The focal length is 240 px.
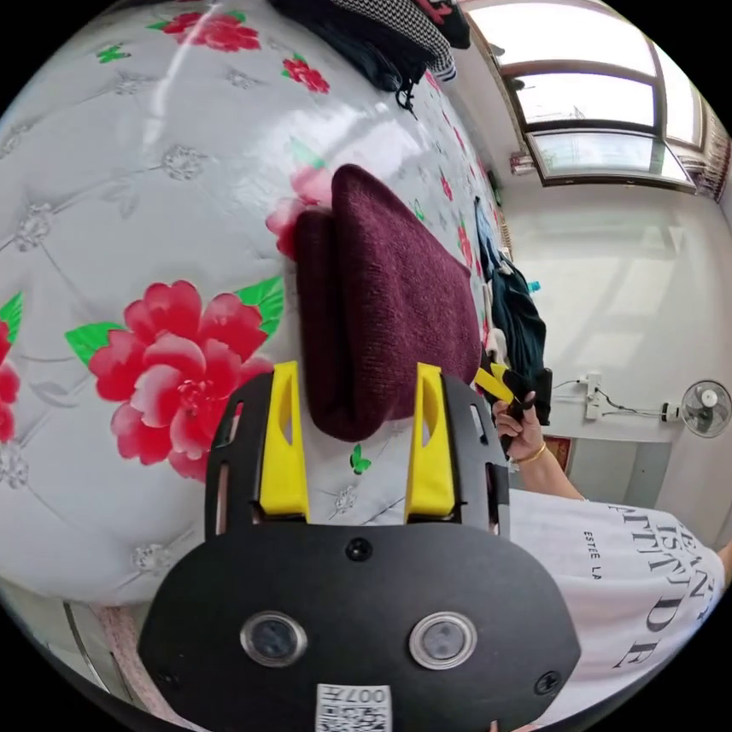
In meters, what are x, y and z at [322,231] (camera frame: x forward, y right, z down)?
(0.230, -0.046, -0.142)

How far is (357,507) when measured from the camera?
0.307 meters

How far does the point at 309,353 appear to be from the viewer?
0.238m

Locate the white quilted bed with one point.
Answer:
(105, 202)

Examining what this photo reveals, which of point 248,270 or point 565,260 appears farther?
point 565,260

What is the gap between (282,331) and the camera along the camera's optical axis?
0.755 ft

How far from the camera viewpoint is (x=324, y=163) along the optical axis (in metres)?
0.254

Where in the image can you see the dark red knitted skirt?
(383, 296)

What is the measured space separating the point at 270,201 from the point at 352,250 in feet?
0.352

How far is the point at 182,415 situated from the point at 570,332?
246.0cm

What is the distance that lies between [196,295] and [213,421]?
0.350 feet

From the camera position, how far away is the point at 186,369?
0.161m

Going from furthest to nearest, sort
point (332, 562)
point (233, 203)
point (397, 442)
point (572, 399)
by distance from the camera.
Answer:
point (572, 399) > point (397, 442) > point (233, 203) > point (332, 562)

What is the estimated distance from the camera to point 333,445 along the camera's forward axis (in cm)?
27.2

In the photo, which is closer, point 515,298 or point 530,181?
point 515,298

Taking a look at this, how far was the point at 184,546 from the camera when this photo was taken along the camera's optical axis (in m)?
0.140

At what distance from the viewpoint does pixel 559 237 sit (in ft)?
5.484

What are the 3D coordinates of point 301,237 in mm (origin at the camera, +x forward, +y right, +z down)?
(228, -69, -136)

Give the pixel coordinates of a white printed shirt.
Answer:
(626, 578)

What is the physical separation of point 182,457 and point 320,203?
308 millimetres
